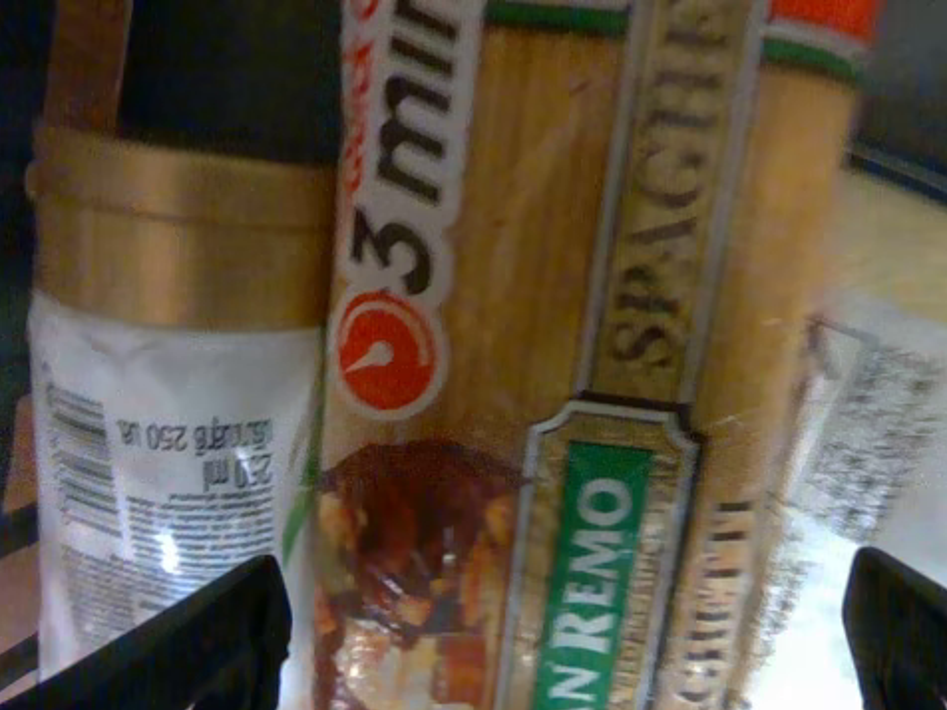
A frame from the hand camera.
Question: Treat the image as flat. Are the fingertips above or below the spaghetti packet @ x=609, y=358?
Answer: below

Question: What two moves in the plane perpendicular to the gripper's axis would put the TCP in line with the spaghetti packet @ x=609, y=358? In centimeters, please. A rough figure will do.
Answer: 1 to the right, 3 up

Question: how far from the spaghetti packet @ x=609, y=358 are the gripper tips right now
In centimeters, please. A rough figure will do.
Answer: 3

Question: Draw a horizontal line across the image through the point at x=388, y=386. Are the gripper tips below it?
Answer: yes

